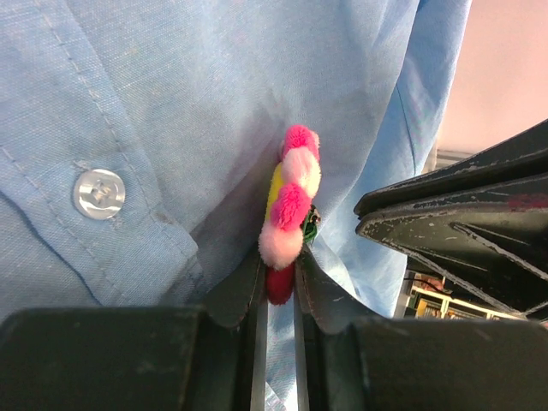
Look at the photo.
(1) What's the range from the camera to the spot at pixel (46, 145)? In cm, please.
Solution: 6 cm
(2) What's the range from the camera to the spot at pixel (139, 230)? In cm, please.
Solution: 9 cm
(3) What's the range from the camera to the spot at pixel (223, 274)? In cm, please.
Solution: 12 cm
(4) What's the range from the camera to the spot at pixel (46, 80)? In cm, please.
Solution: 6 cm
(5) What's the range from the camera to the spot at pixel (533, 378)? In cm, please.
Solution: 3 cm
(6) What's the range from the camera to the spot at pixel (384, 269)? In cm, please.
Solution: 23 cm
